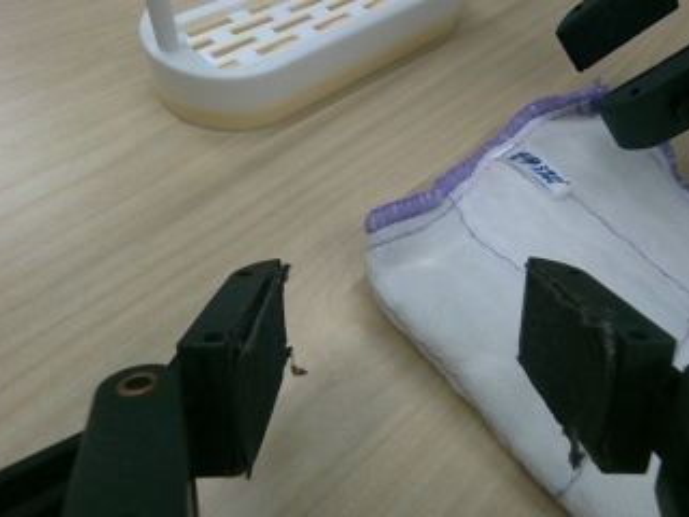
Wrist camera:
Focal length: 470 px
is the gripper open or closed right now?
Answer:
it's open, with a clear gap between the fingers.
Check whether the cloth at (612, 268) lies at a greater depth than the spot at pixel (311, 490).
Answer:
Yes.
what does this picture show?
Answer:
black gripper fingers over a light wood-grain surface, with a white cloth edged in purple on the right and a slotted white plastic holder near the top.
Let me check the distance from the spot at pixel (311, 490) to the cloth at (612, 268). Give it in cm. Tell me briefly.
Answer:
12.2 cm or so.
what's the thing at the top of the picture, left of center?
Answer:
it's a white plastic rack or tray with slots in its top and a cream-colored base.
